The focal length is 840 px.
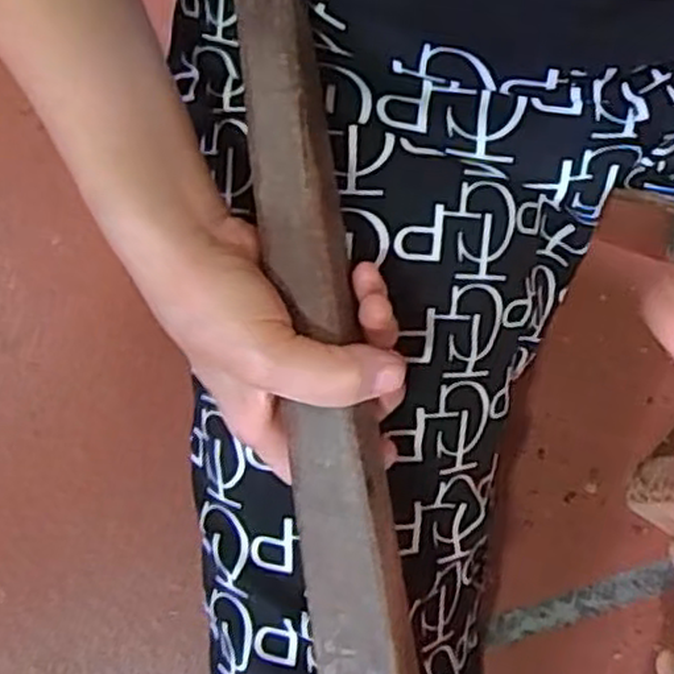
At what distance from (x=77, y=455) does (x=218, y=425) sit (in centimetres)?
20.1

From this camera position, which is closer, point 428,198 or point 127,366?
point 428,198

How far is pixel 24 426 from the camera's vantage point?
1.810 feet

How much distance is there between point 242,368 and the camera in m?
0.301

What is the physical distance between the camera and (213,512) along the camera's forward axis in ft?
1.300

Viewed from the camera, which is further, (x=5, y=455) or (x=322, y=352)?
(x=5, y=455)

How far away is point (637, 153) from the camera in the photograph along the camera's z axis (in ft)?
1.174

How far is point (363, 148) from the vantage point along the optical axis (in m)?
0.358

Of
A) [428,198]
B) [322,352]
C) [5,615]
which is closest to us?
[322,352]

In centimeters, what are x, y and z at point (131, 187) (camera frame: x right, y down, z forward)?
(-7.7, -5.5, 31.2)

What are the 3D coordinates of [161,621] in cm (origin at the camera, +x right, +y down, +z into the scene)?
(-11.3, 18.4, 54.0)

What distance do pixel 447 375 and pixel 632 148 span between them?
12.5 centimetres

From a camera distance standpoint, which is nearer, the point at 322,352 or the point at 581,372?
the point at 322,352

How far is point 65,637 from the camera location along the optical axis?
52.9 centimetres

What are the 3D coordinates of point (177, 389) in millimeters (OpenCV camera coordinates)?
(-110, 36, 575)

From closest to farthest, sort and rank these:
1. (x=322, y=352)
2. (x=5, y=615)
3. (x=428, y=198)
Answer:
(x=322, y=352) → (x=428, y=198) → (x=5, y=615)

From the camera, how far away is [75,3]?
0.320 metres

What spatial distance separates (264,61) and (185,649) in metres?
0.382

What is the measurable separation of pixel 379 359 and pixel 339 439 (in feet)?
0.114

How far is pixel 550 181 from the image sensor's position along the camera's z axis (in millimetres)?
359

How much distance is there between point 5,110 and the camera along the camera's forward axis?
0.593m

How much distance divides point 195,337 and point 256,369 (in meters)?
0.026

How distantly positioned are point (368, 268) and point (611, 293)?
287 millimetres
